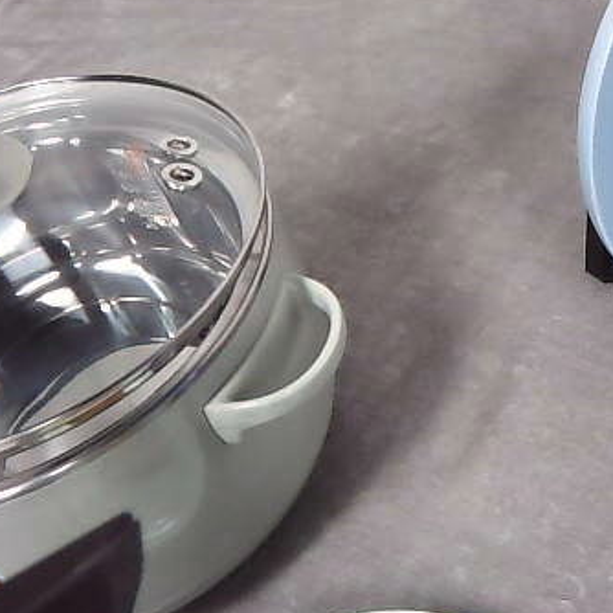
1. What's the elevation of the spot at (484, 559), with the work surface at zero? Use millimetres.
0
